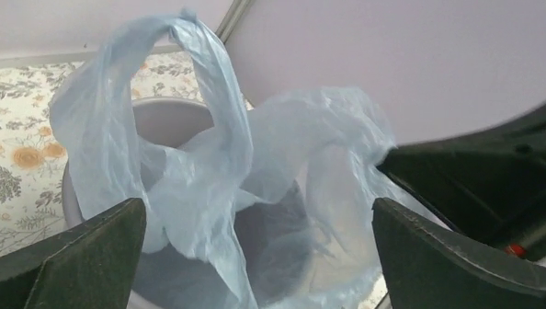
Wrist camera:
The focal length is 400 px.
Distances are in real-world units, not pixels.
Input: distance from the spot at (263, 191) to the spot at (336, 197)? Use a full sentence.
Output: The spot at (263, 191) and the spot at (336, 197) are 5.7 cm apart.
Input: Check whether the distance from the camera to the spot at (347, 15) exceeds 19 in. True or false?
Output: true
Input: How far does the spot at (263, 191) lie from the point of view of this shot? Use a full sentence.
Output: The distance between the lens and the spot at (263, 191) is 29.3 cm.
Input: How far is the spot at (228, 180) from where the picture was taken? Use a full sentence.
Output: In this image, the depth of the spot at (228, 180) is roughly 22.2 cm.
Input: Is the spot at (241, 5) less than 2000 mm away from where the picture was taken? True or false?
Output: true
